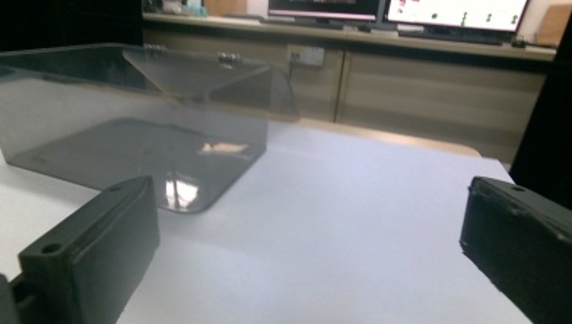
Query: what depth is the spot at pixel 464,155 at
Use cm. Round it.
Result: Approx. 40 centimeters
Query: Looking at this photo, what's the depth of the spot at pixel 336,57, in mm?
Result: Approx. 1456 millimeters
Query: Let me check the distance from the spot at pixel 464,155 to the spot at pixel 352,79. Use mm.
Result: Approx. 1164 millimeters
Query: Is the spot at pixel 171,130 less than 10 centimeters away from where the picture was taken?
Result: No
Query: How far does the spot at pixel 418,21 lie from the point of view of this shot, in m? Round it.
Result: Approx. 1.57 meters
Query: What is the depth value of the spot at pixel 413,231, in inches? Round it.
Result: Approx. 10 inches
